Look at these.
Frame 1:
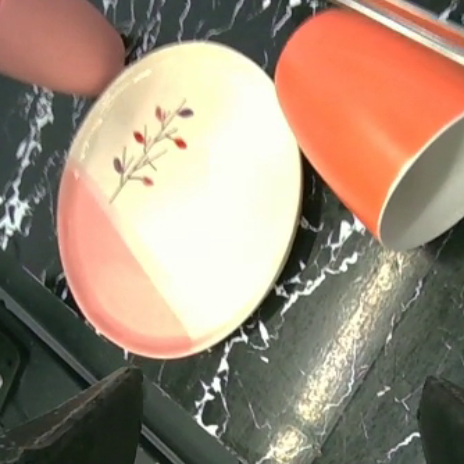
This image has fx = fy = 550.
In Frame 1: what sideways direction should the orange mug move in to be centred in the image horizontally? left
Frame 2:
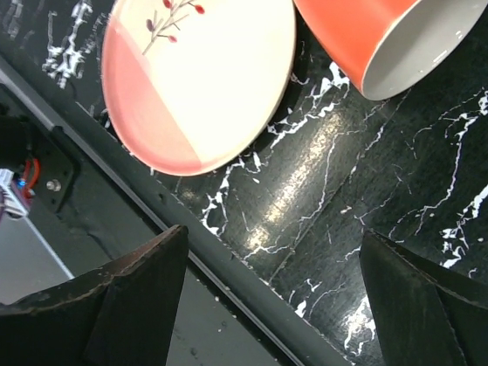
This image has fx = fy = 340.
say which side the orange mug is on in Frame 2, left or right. right
